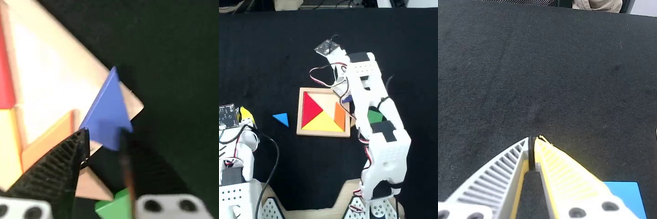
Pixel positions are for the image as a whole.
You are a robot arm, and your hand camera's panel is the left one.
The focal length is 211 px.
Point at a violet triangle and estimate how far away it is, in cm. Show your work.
Pixel: (108, 111)
Edge pixels: (95, 99), (129, 118)
Span in the image = √((129 - 95)² + (118 - 99)²) = 39 px
Actual span ≈ 2.5 cm
Distance from the camera = focal length × actual span / span in the image = 211 × 2.5 / 39 = 13.5 cm
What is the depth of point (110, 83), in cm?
12.7
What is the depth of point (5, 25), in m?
0.126
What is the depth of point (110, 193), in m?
0.168
